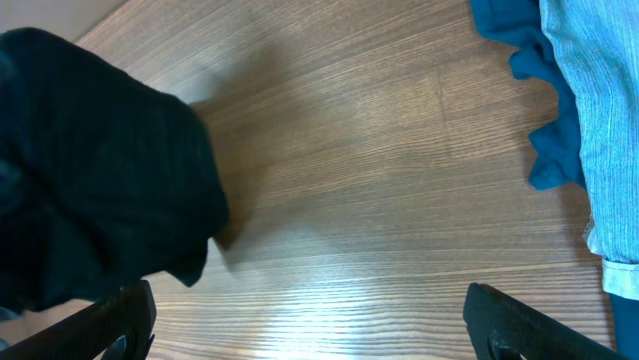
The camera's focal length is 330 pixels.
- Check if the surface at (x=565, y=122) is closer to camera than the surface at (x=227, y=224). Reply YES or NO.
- YES
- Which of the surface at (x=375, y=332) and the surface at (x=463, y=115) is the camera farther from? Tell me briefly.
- The surface at (x=375, y=332) is further away.
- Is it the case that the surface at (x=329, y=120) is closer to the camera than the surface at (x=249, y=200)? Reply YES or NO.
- YES
